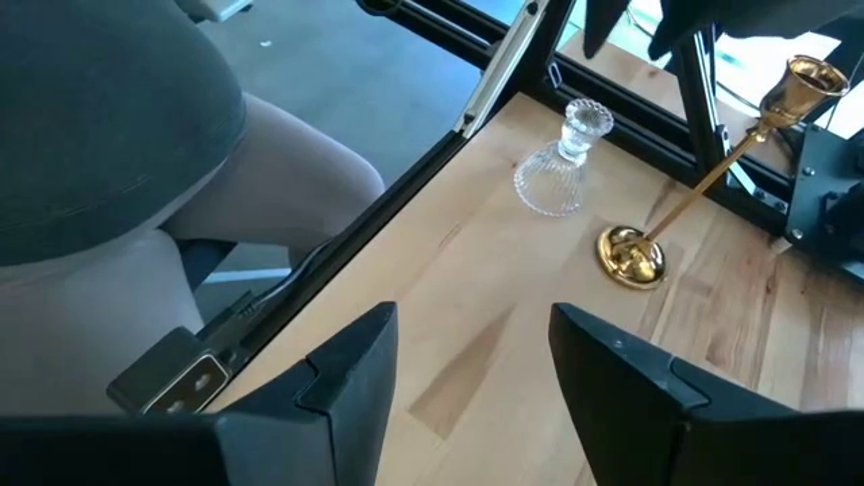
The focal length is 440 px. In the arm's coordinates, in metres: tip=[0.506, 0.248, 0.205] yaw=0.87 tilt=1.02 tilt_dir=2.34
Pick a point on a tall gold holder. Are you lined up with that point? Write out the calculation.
Tall gold holder: pixel (812, 83)
Spot straight below the gripper: (406, 470)
Offset right in the picture ≈ 0.192 m
Offset up in the picture ≈ 0.159 m
Picture right, in the arm's axes = (cos(yaw), sin(yaw)) = (cos(0.87), sin(0.87)) = (0.645, 0.764)
Picture up, in the arm's axes = (-sin(yaw), cos(yaw)) = (-0.764, 0.645)
Move = offset right × picture right + offset up × picture up = 0.192 × (0.645, 0.764) + 0.159 × (-0.764, 0.645) = (0.002, 0.249) m
Target = tip + move = (0.506, 0.248) + (0.002, 0.249) = (0.508, 0.497) m
Distance to move = √(0.002² + 0.249²) = 0.249 m
Lined up (within 0.02 m)? 0.249 ≥ 0.02, so no
